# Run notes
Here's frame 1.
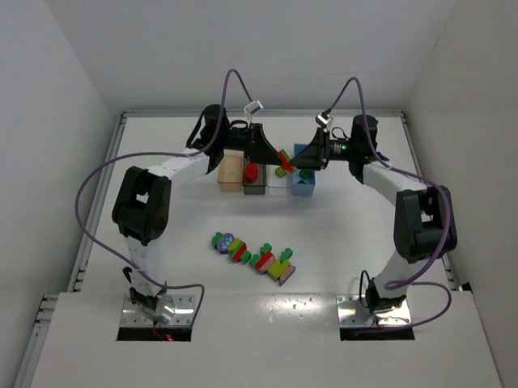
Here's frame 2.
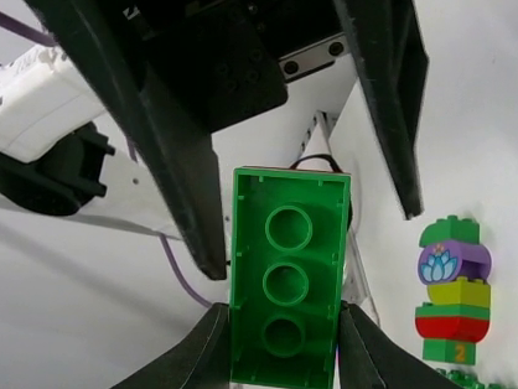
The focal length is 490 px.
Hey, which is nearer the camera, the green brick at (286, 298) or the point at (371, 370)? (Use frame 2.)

The point at (371, 370)

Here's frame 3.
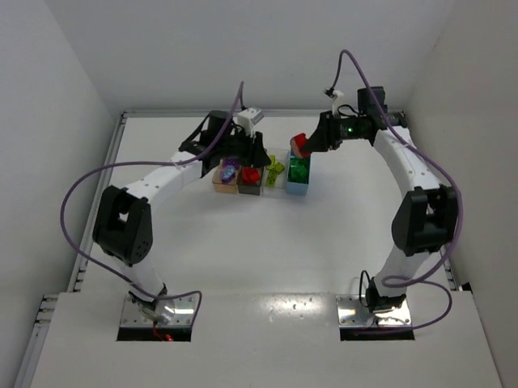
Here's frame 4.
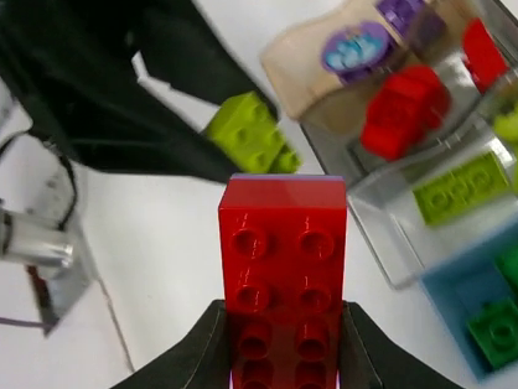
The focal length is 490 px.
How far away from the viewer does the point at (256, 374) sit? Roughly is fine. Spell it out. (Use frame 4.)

Thirteen centimetres

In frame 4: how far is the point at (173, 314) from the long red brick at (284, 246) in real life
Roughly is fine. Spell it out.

Forty-three centimetres

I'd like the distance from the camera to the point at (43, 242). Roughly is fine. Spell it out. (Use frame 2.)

One hundred nine centimetres

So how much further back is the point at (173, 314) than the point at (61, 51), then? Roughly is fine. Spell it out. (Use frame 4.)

Thirty-four centimetres

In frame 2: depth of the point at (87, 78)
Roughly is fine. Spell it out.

Seventeen centimetres

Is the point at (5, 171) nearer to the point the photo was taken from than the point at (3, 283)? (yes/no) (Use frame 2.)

Yes

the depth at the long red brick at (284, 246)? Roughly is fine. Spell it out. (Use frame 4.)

Twelve centimetres

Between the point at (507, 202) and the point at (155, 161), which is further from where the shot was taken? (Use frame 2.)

The point at (507, 202)

